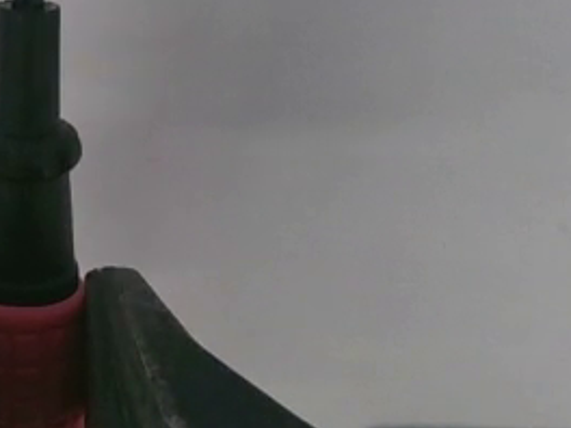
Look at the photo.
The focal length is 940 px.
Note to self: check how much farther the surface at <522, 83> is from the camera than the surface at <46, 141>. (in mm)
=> 95
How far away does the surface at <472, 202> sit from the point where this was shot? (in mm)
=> 226
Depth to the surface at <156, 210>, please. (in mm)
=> 208
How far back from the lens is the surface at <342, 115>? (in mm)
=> 209
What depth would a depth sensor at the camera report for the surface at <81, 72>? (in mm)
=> 190
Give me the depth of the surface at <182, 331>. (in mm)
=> 105
